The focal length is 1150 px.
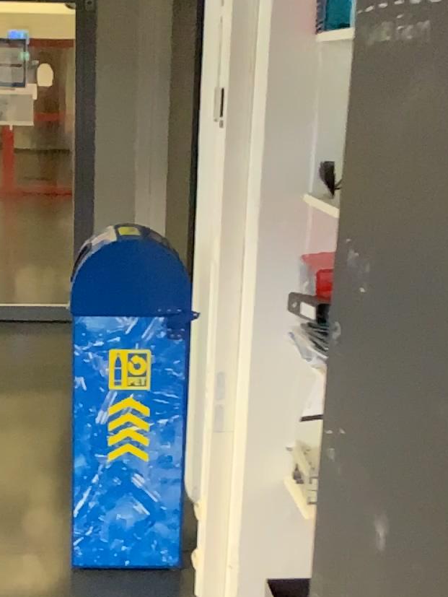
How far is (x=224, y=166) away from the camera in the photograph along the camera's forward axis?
11.7 feet

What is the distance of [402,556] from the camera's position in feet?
6.12

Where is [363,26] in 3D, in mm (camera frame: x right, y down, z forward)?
(253, -495, 2190)

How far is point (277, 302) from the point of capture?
3213mm

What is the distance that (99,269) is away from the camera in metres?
3.50

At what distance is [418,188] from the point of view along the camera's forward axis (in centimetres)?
185

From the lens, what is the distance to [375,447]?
207 cm

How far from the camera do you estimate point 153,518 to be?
3602 millimetres

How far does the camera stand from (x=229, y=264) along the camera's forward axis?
10.8ft

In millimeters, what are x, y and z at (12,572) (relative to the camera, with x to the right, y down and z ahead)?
(-673, 877, 3585)

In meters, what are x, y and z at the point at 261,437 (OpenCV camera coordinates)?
(0.11, 0.39, 3.27)

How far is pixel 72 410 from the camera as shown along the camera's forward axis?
12.0ft
